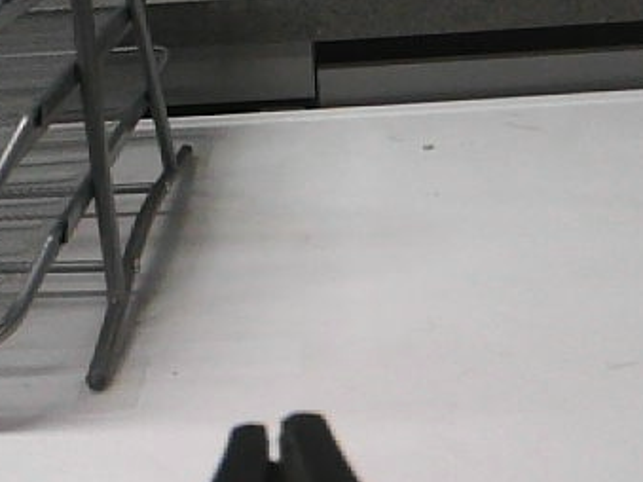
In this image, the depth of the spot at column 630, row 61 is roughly 73.5 cm.
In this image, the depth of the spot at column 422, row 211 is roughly 58.6 cm.
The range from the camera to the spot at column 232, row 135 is 70.8 cm.
